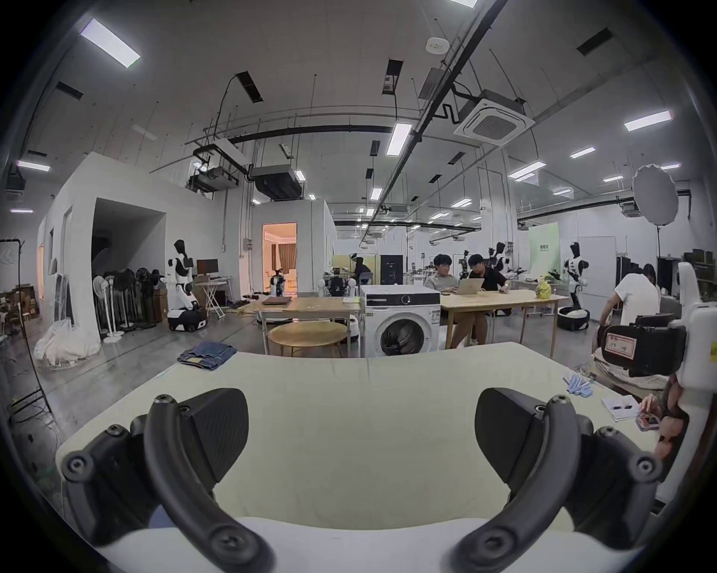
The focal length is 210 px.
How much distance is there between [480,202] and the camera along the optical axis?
6.01 m

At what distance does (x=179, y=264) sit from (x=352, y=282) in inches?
113.43

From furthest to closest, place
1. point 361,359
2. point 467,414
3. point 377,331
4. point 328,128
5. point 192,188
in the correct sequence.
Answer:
point 192,188
point 328,128
point 377,331
point 361,359
point 467,414

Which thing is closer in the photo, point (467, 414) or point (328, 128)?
point (467, 414)

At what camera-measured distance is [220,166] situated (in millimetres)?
3893

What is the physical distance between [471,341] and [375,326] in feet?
5.45

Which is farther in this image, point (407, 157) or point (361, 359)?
point (407, 157)

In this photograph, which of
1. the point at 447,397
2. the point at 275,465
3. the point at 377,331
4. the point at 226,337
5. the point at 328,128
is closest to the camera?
the point at 275,465

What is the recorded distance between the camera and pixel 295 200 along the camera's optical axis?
5.99m

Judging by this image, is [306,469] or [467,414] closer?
[306,469]

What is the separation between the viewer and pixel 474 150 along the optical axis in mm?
5532

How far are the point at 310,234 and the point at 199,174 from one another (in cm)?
365.7

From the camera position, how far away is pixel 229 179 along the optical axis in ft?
14.53

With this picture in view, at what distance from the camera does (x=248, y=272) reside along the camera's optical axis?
585.7 centimetres

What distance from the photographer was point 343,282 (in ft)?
9.61

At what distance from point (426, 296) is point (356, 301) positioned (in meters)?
0.60

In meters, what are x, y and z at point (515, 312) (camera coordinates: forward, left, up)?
(4.064, -3.638, -0.595)

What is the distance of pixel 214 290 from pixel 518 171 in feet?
25.34

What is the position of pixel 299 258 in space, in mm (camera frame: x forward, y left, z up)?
(6187, 1790, 869)

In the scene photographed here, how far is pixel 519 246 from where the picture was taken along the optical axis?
5461 mm

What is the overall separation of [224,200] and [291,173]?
89.27 inches

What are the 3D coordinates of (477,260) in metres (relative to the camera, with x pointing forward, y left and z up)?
(2.445, -1.517, 0.347)

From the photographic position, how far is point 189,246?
158.11 inches
